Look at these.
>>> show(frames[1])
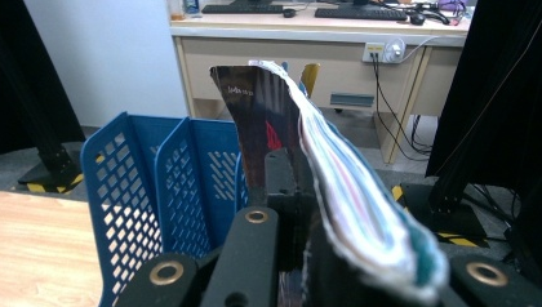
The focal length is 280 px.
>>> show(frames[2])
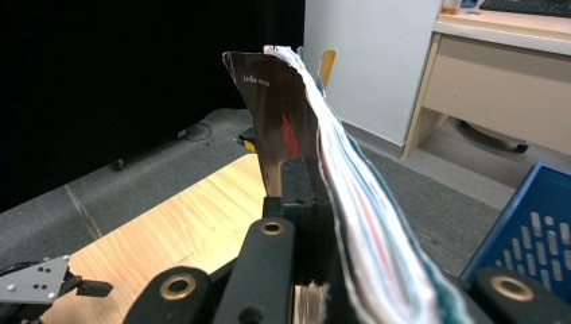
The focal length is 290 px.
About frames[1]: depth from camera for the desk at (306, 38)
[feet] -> 4.2 feet
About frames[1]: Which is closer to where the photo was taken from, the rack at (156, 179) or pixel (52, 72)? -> the rack at (156, 179)
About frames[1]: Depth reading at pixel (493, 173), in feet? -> 3.9 feet
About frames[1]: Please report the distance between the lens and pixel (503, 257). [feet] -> 3.8 feet
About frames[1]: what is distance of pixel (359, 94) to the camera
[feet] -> 4.6 feet
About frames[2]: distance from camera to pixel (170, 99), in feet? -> 5.0 feet
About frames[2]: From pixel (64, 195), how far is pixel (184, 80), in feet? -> 2.8 feet
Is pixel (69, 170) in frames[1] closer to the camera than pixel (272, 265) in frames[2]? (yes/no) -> no
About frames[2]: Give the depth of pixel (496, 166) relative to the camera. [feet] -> 5.0 feet
